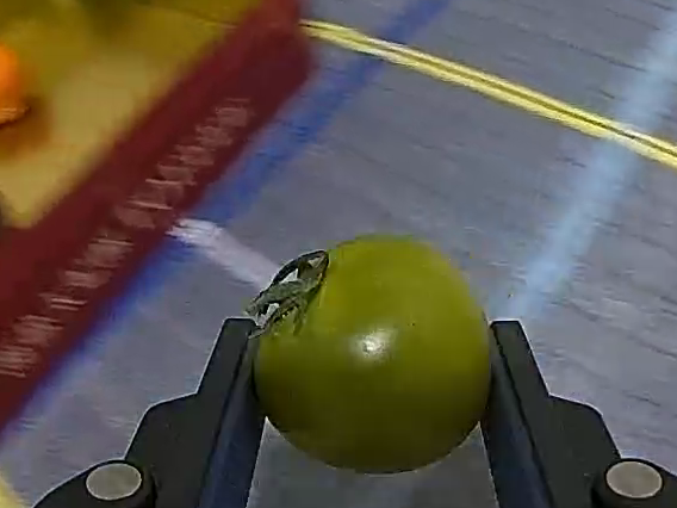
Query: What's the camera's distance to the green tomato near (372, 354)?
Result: Maybe 9.7 centimeters.
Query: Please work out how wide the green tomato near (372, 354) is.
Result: Probably around 3.4 centimeters.
